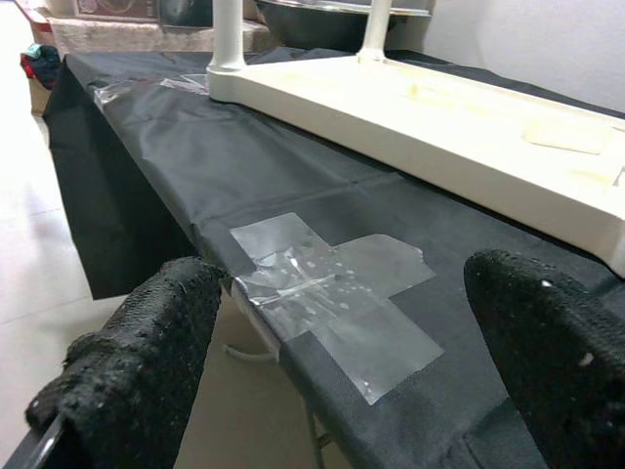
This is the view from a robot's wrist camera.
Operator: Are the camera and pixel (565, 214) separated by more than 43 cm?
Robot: no
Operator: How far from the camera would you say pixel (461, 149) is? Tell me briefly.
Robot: The z-distance from the camera to pixel (461, 149) is 37.2 cm.
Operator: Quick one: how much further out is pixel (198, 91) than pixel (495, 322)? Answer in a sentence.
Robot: Along the depth axis, pixel (198, 91) lies beyond pixel (495, 322) by 46.0 cm.
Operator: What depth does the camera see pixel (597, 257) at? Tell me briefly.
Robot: In camera coordinates, pixel (597, 257) has a depth of 31.0 cm.
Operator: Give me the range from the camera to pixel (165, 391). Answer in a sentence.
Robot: Relative to the camera, pixel (165, 391) sits at a depth of 6.8 cm.
